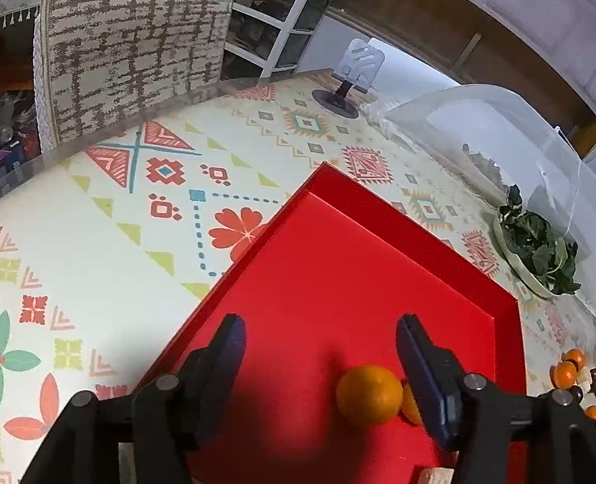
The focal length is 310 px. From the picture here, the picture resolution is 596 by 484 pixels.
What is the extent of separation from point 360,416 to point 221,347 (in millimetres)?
87

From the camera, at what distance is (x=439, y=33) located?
115.0 centimetres

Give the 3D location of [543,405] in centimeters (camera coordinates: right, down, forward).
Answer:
(6.7, 4.7, 5.8)

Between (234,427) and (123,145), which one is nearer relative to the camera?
(234,427)

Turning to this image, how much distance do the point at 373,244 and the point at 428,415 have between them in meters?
0.20

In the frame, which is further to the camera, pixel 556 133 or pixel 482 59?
pixel 482 59

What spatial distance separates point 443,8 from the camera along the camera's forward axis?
107.0 centimetres

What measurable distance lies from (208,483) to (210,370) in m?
0.08

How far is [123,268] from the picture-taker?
6.39 inches

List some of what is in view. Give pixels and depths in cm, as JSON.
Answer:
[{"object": "red tray", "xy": [350, 260], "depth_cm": 23.8}]

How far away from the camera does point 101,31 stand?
0.29m

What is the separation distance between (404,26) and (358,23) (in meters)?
0.24

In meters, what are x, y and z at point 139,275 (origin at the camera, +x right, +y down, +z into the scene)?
(-0.092, 0.019, 0.164)

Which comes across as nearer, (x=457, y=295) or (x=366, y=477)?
(x=366, y=477)

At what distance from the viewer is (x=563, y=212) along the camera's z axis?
473 mm

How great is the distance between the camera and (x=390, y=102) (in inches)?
20.81

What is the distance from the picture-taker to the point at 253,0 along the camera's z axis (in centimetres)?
109.0

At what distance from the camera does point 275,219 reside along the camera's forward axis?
18.9 centimetres
